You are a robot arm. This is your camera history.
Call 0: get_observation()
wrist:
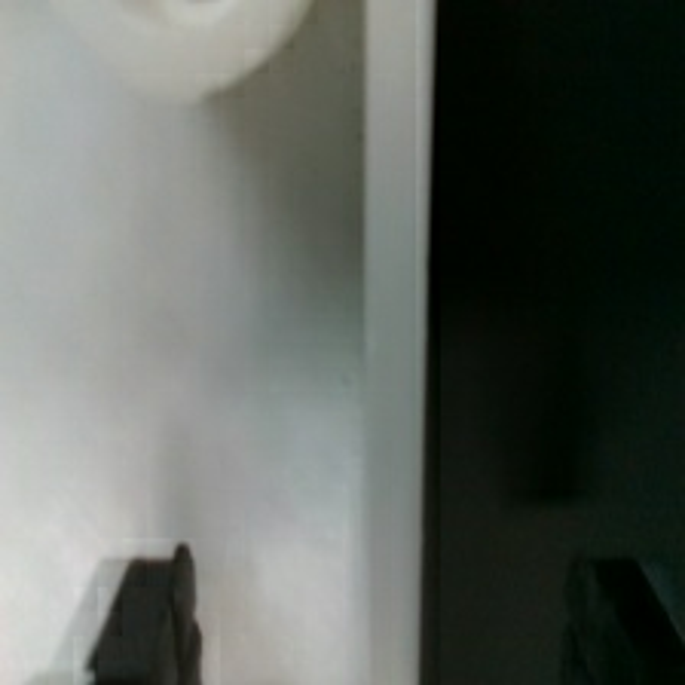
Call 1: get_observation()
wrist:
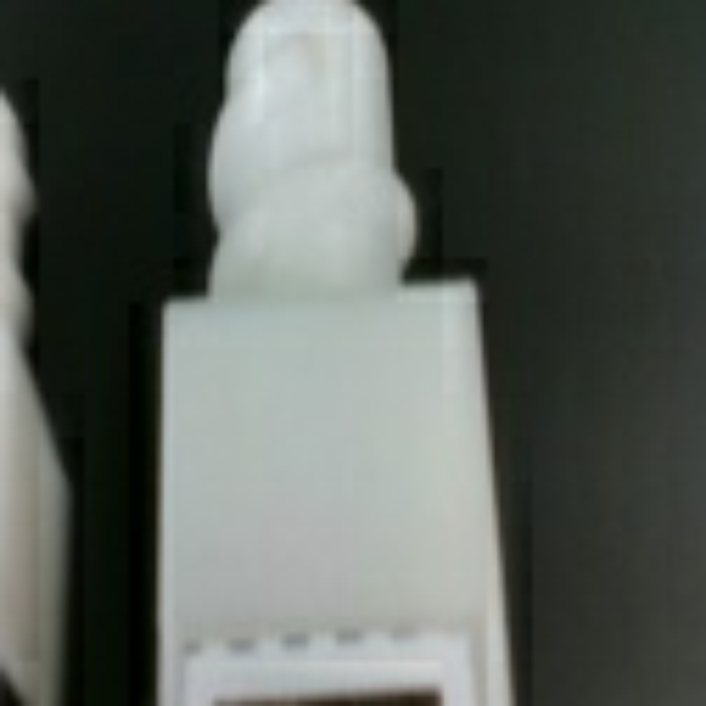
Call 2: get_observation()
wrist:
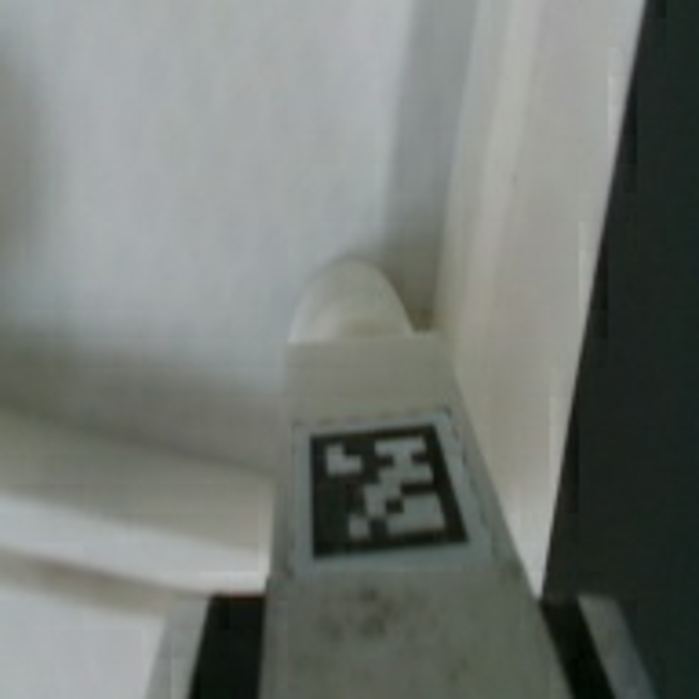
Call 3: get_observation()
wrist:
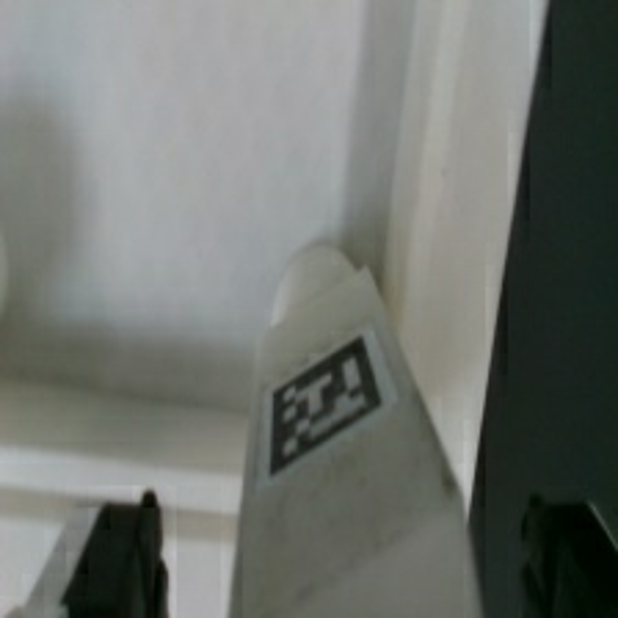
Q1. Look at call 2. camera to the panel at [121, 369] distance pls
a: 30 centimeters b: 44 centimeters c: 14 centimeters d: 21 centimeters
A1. c

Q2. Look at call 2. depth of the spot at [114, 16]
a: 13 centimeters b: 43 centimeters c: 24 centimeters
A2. a

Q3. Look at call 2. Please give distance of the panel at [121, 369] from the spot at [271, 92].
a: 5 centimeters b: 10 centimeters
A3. a

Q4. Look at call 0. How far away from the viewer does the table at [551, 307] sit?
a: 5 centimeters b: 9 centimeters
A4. b

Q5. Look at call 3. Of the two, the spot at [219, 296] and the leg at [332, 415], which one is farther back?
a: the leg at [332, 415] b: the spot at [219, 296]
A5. b

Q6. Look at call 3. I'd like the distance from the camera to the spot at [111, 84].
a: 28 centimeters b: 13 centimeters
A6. b

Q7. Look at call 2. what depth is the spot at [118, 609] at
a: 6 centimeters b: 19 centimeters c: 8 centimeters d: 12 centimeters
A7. d

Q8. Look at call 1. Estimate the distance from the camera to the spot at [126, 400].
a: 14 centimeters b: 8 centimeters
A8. a

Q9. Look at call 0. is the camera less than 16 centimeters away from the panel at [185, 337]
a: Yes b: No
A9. a

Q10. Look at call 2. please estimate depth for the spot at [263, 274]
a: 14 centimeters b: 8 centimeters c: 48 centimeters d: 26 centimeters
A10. a

